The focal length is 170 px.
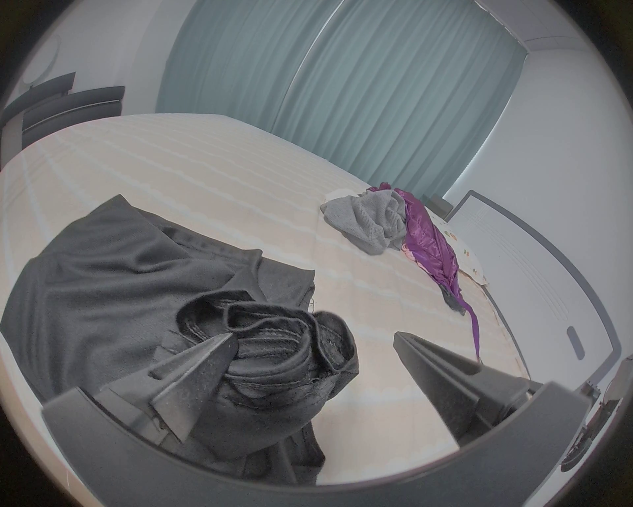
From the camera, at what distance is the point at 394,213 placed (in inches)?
13.12

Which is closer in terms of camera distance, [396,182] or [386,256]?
[386,256]

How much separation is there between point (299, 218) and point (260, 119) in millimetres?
1554

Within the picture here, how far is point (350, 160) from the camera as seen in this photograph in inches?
54.52

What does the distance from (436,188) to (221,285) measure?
1880 millimetres

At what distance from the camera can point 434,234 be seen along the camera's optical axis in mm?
445

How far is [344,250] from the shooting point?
0.992ft

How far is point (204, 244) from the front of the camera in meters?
0.162

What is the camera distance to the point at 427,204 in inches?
57.42

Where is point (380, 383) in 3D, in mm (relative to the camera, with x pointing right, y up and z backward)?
(70, -138, -149)

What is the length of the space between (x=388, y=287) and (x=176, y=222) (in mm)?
331

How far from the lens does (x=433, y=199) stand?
1392 mm

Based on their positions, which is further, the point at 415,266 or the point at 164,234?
the point at 415,266

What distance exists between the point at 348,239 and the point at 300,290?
7.58 inches

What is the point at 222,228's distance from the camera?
205 millimetres

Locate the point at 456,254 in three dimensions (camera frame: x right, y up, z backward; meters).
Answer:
(0.649, -0.004, -0.652)

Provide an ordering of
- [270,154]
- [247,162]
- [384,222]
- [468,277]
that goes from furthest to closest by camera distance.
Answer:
[468,277] → [270,154] → [247,162] → [384,222]

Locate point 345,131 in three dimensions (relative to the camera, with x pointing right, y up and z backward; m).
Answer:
(0.252, 1.023, -1.242)

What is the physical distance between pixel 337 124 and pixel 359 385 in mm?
1621

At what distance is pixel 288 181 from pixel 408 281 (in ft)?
1.242

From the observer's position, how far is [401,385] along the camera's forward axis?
0.155 meters

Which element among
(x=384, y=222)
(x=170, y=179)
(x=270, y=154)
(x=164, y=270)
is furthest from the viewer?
(x=270, y=154)

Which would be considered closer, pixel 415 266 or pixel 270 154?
pixel 415 266
